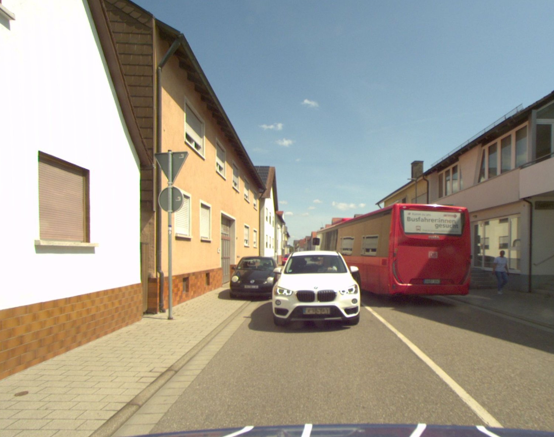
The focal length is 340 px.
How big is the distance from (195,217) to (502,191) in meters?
11.8

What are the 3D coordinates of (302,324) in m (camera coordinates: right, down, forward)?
(0.51, 2.15, 6.57)

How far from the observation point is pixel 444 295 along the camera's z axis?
28.3ft

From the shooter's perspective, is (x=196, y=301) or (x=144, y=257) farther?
(x=196, y=301)

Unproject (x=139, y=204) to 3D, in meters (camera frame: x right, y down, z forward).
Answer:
(-3.23, -0.28, 8.39)

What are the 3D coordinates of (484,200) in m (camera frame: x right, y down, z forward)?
(9.21, -0.79, 14.24)

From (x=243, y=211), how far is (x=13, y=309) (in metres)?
16.4

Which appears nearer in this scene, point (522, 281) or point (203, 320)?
point (203, 320)

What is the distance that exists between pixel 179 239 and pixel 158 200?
2415mm

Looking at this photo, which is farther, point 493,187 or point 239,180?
point 239,180

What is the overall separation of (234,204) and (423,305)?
36.2 ft

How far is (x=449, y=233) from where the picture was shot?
8872mm

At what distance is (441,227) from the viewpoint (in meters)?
8.90

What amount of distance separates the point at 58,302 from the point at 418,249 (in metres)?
7.97

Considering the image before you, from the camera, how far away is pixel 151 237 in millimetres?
8439

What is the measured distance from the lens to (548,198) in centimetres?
1117

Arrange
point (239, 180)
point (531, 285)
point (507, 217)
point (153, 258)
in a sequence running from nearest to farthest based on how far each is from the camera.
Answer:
point (153, 258) → point (531, 285) → point (507, 217) → point (239, 180)

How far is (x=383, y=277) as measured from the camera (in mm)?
9363

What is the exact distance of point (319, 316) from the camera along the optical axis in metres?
6.28

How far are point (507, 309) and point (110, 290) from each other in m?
10.4

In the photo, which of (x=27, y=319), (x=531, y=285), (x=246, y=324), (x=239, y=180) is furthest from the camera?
(x=239, y=180)

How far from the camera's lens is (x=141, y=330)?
7.16 m

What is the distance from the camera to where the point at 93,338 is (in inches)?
228
